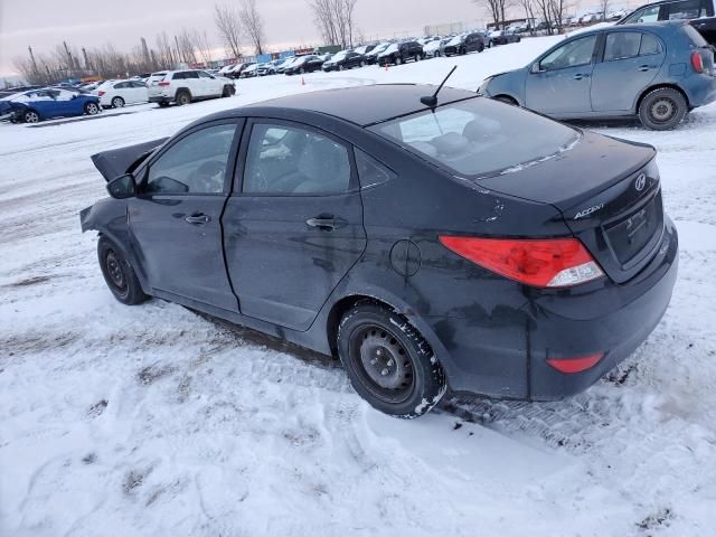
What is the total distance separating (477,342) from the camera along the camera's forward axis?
2502mm

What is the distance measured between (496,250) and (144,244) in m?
2.90

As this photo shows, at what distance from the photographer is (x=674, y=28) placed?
27.0 feet

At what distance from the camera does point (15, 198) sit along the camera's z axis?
1023 cm

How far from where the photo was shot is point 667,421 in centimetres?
274

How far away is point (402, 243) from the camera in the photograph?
2.60 meters

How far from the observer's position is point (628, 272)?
248 cm

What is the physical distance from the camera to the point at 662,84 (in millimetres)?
8320

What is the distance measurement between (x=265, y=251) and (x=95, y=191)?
7815mm

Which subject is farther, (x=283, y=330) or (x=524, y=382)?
(x=283, y=330)

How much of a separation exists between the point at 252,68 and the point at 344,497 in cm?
5590

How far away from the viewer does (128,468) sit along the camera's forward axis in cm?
290

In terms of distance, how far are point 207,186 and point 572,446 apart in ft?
8.67

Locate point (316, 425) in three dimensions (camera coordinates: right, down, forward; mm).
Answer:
(-229, 856, 3057)

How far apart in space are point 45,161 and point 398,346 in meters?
14.2

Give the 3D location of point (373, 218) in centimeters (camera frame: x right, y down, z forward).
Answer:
(7, -24, 270)

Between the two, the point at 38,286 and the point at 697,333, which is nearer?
the point at 697,333

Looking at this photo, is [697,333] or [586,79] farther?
[586,79]

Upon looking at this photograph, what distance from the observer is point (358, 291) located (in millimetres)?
2811

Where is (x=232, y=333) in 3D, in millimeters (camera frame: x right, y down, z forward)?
(-949, 493, 4230)

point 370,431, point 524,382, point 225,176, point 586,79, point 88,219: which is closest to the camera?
point 524,382

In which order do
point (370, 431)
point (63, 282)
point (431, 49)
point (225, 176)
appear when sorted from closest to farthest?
point (370, 431), point (225, 176), point (63, 282), point (431, 49)

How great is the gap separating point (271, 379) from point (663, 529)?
7.30ft
